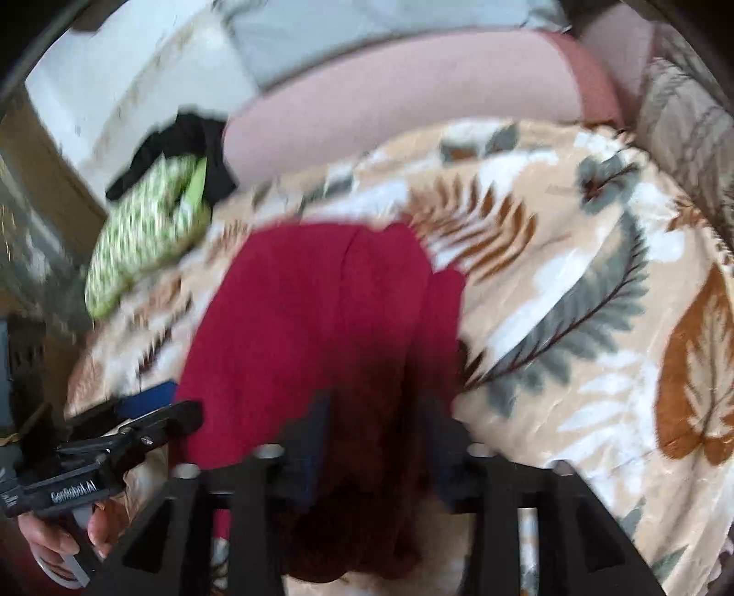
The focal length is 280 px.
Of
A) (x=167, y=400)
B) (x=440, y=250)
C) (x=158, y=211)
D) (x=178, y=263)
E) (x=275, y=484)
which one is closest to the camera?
(x=275, y=484)

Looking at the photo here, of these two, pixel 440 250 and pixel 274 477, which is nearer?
pixel 274 477

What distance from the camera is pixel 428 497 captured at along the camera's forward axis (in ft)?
0.45

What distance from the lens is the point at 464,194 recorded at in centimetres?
26.7

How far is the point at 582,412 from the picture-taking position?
0.13 meters

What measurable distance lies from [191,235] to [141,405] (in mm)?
430

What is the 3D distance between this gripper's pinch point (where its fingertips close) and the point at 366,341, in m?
0.04

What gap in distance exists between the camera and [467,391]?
16.8 cm

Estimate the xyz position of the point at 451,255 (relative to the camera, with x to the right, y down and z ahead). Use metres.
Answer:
(0.072, -0.062, 0.235)

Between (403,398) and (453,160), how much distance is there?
336mm

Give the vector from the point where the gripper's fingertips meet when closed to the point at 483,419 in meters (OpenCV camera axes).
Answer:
(0.067, 0.020, 0.025)

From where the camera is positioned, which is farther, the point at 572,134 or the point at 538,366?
the point at 572,134

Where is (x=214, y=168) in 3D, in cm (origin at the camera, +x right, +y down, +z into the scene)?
(-30.3, -30.9, 43.2)

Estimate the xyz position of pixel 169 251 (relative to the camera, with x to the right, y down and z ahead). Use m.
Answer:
(-0.394, -0.149, 0.446)

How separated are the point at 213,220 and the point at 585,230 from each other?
1.984ft

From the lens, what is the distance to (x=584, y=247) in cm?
16.9

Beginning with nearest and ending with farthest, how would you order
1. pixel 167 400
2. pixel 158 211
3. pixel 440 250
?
pixel 167 400 → pixel 440 250 → pixel 158 211

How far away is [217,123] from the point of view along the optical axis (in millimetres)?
419

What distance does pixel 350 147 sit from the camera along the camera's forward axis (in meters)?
0.37

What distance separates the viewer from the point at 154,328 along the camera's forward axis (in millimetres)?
372

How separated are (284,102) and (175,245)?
332 millimetres

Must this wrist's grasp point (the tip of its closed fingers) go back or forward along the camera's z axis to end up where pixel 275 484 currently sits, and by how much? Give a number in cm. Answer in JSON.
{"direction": "back", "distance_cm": 6.2}

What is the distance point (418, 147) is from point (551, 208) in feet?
0.67

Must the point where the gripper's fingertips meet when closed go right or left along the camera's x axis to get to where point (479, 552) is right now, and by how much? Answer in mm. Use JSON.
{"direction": "right", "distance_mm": 23}

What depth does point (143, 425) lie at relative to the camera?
0.11m

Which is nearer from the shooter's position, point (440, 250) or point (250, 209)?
point (440, 250)

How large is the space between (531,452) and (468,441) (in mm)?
87
